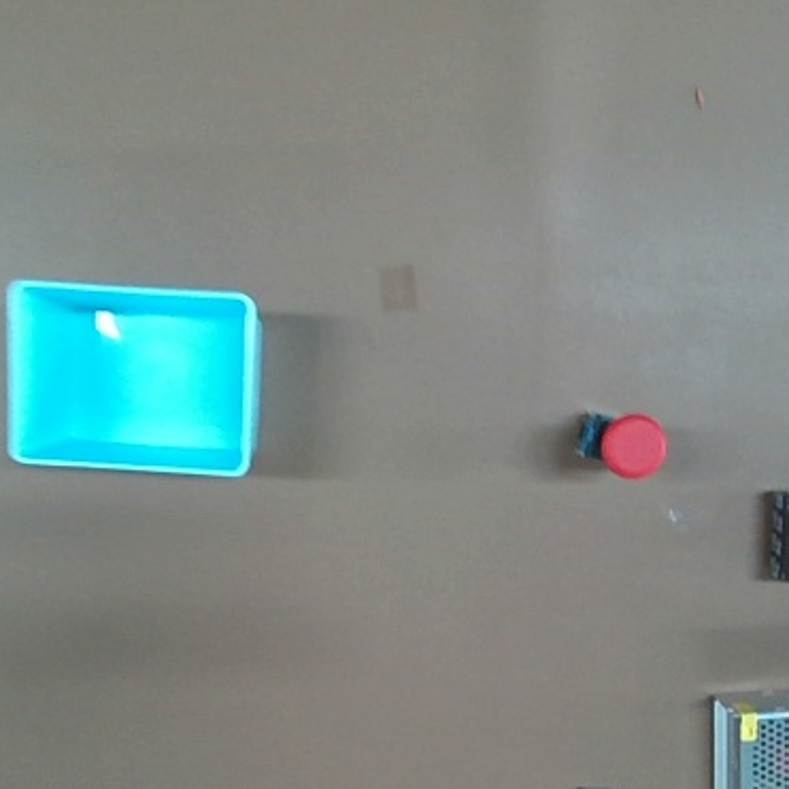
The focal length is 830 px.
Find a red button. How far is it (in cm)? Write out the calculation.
Location: (632, 443)
Endpoints: (600, 446), (666, 446)
Apparent size = 666 - 600 = 66 px
Actual size ≈ 3.9 cm
Distance from the camera = focal length · actual size / apparent size = 830 · 3.9 / 66 = 49.0 cm
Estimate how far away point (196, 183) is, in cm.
53.7
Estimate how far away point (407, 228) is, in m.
0.541
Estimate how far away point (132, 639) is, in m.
0.581
